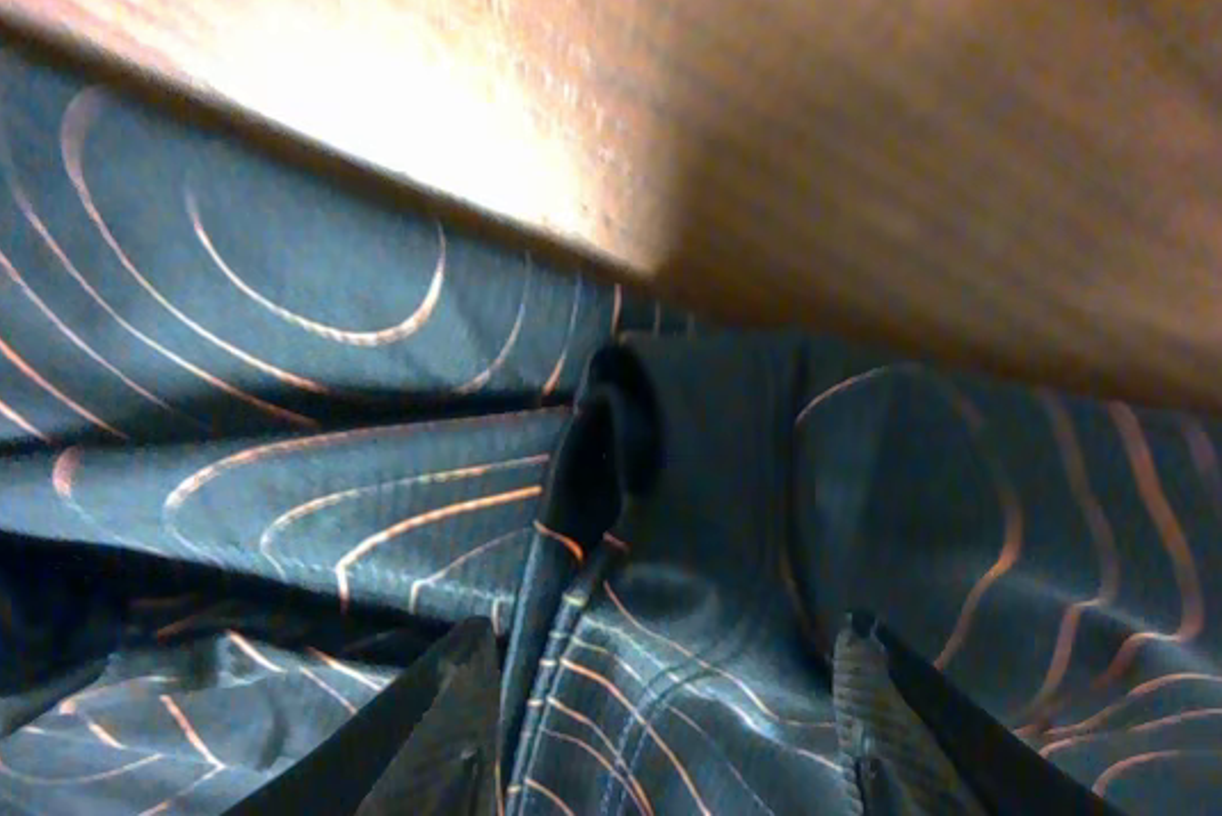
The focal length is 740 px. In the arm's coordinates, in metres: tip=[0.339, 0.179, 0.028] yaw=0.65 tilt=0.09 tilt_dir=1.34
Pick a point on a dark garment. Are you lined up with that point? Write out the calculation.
Dark garment: pixel (327, 437)
Spot straight below the gripper: (652, 575)
Offset right in the image ≈ -0.047 m
Offset up in the image ≈ 0.022 m
Image right, in the arm's axes = (cos(yaw), sin(yaw)) = (cos(0.65), sin(0.65)) = (0.796, 0.605)
Image up, in the arm's axes = (-sin(yaw), cos(yaw)) = (-0.605, 0.796)
Move = offset right × image right + offset up × image up = -0.047 × (0.796, 0.605) + 0.022 × (-0.605, 0.796) = (-0.051, -0.011) m
New position = tip + move = (0.339, 0.179) + (-0.051, -0.011) = (0.288, 0.168) m
Distance to move = √((-0.051)² + (-0.011)²) = 0.052 m
Lined up (within 0.02 m)? 0.052 ≥ 0.02, so no
